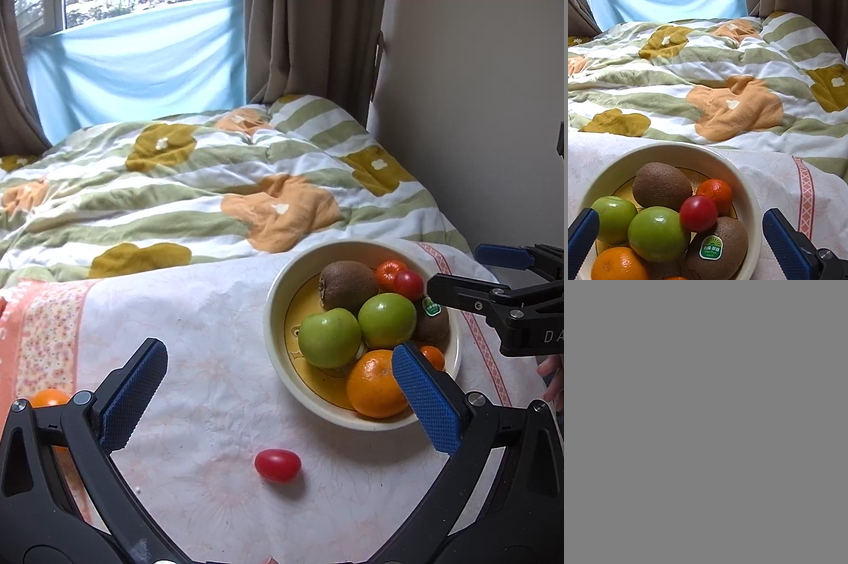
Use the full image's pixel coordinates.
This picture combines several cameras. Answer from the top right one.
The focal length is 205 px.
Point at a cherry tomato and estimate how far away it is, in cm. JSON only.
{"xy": [698, 213], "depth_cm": 15.6}
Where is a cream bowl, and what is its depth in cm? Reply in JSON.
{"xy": [749, 192], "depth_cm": 18.0}
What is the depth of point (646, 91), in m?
0.644
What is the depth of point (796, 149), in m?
0.412
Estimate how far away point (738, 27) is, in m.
0.783
